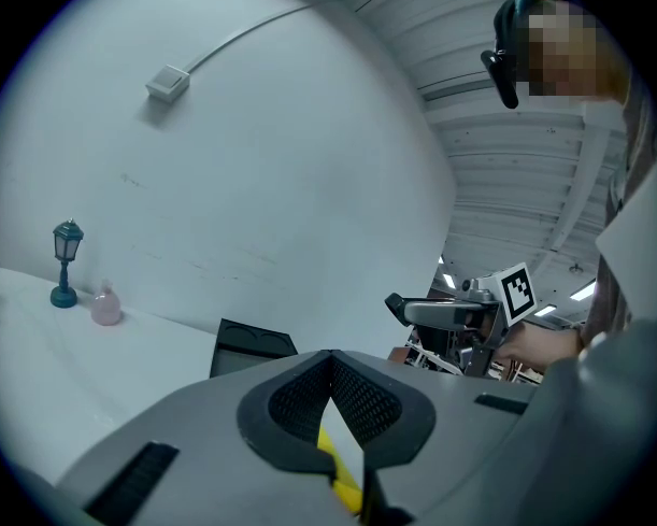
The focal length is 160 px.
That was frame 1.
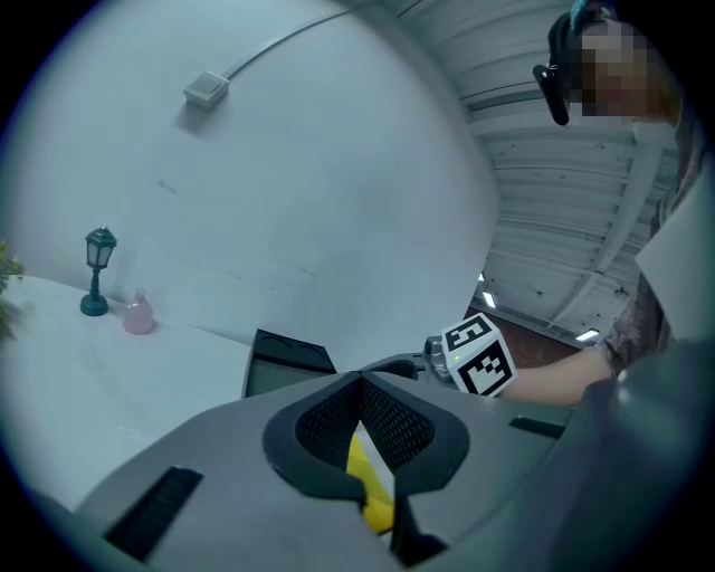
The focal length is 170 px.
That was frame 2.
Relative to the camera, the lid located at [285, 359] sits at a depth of 0.348 m.
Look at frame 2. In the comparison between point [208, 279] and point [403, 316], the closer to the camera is point [208, 279].
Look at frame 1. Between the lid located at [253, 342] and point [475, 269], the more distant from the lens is point [475, 269].
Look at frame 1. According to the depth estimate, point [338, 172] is 0.570 m from the camera.
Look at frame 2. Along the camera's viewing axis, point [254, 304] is 0.437 m out.
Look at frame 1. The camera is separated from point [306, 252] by 0.562 m.
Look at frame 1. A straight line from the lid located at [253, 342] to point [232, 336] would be 0.052 m long.
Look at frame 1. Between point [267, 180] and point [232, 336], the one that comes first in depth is point [232, 336].
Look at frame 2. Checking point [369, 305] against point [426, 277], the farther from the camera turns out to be point [426, 277].
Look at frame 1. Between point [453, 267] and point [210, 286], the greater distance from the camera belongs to point [453, 267].
